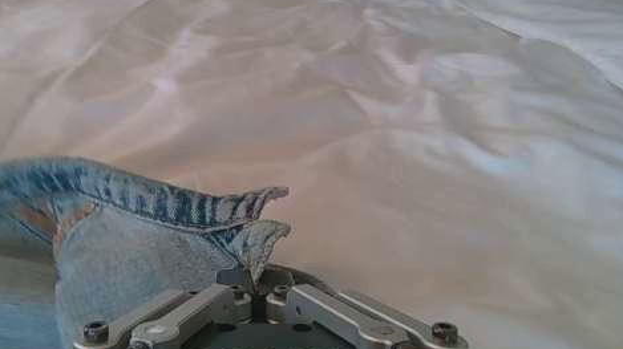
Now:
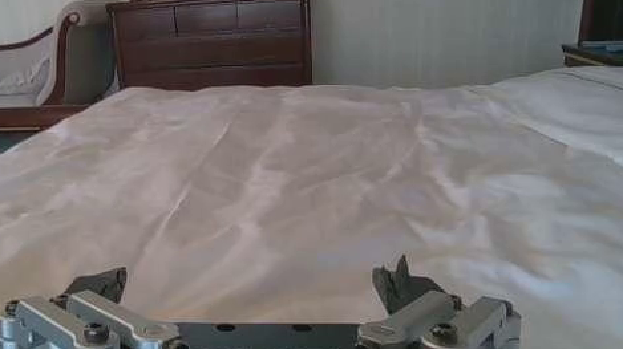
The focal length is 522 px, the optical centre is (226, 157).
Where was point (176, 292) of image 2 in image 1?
[68, 151]
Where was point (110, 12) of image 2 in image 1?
out of view
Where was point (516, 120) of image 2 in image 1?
[468, 12]
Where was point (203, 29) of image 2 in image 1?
out of view
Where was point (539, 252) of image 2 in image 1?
[492, 129]
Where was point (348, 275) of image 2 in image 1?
[278, 141]
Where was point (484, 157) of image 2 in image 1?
[434, 40]
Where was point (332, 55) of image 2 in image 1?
out of view
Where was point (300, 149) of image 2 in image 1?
[237, 19]
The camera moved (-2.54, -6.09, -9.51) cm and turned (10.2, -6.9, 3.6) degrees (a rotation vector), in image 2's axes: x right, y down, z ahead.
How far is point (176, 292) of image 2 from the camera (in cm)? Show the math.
Match in image 1: (68, 151)
Lens distortion: small
Corrected for the turn = (68, 151) rotated by (-10.2, 6.9, -3.6) degrees = (136, 252)
Parallax in x = 136 − 176 = -40 px
Pixels from centre = 136 − 226 = -90 px
Depth = (focal length × move right − pixels from centre × move ahead) / parallax = (522 × (-2.54) − (-90) × (-9.51)) / (-40) = (-1325.88 − 855.9) / (-40) = -2181.78 / (-40) = 54.5 cm
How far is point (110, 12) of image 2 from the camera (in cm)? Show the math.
Match in image 1: out of view, so can't triangulate
Depth ≈ 302.0 cm
